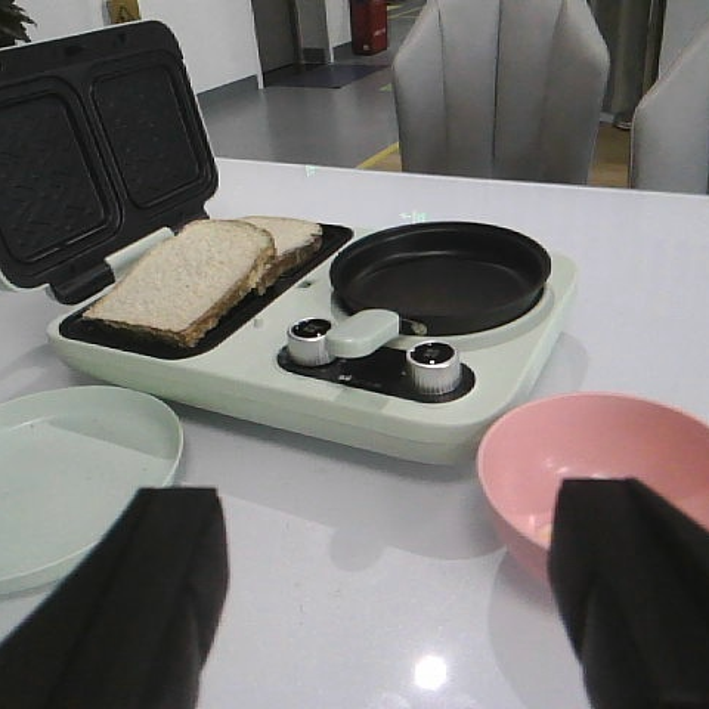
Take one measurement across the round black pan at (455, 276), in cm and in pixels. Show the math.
Actual span: about 15.7 cm
Edges: (331, 278), (547, 278)
Span in pixels = 547 - 331 = 216 px
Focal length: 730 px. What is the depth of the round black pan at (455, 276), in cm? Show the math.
Distance = focal length * actual span / span in pixels = 730 * 15.7 / 216 = 53.1 cm
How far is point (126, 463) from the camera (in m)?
0.480
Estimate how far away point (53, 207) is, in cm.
56.2
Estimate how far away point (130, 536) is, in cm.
9.2
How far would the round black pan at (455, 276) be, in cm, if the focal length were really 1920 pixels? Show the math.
Distance = focal length * actual span / span in pixels = 1920 * 15.7 / 216 = 139.6 cm
